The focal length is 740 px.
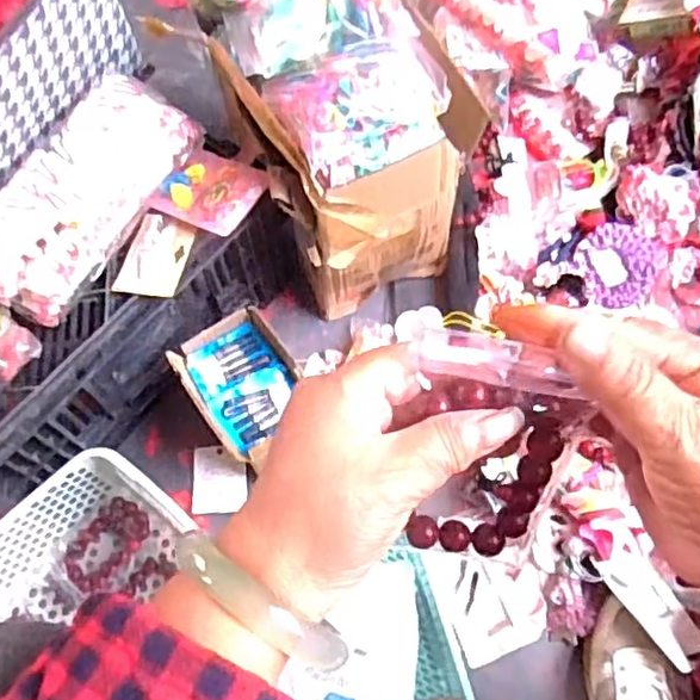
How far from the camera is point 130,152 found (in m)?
0.66

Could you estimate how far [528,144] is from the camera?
947mm

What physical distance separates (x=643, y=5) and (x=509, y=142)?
0.23m

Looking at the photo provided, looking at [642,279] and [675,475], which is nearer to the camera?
[675,475]

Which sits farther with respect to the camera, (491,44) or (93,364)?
(491,44)

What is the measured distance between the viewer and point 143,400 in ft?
2.59

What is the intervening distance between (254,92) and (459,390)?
42.9 centimetres

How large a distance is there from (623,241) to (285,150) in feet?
1.47

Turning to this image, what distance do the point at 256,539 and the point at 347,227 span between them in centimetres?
44.4

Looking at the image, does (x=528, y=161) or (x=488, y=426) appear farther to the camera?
(x=528, y=161)

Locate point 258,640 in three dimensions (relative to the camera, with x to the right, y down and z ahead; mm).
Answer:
(-31, 98, 248)

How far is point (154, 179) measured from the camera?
67.0cm

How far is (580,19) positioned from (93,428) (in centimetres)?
75.9

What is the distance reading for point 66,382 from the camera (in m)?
0.66

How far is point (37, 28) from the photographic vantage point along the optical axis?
1.936ft

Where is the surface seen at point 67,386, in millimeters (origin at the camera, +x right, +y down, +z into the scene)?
(-250, 33, 660)

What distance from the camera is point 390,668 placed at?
2.233 feet

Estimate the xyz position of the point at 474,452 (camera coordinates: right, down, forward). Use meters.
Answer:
(0.045, 0.038, 0.268)

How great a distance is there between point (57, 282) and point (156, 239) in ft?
0.35

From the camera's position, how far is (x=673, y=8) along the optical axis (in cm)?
89.3

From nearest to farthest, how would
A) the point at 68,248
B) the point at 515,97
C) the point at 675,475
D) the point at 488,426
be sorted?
the point at 675,475
the point at 488,426
the point at 68,248
the point at 515,97

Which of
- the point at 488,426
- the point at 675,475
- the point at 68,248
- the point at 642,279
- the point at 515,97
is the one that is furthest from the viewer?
the point at 515,97

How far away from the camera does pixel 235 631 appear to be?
0.814 ft
